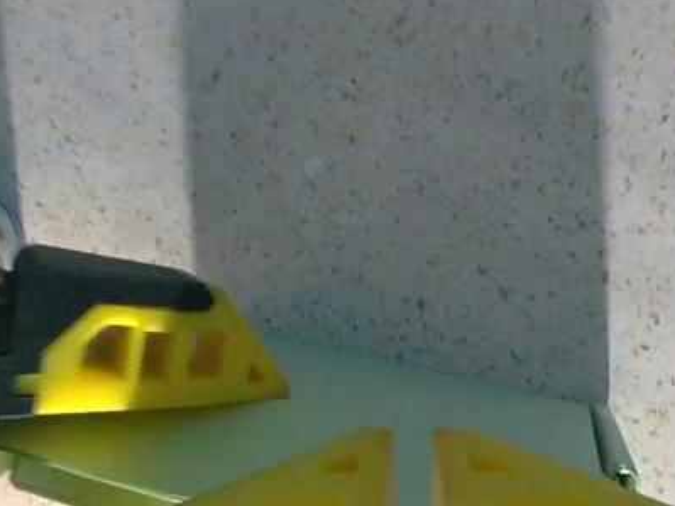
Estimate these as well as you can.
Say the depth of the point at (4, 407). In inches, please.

Approximately 4.6 inches

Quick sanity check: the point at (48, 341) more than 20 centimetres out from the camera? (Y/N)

N

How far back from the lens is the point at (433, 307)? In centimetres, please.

Approximately 25.2 centimetres

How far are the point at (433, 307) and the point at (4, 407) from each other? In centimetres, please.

Approximately 16.3 centimetres

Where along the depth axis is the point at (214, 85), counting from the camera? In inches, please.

Approximately 11.6 inches

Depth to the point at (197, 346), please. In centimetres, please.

Approximately 15.3 centimetres

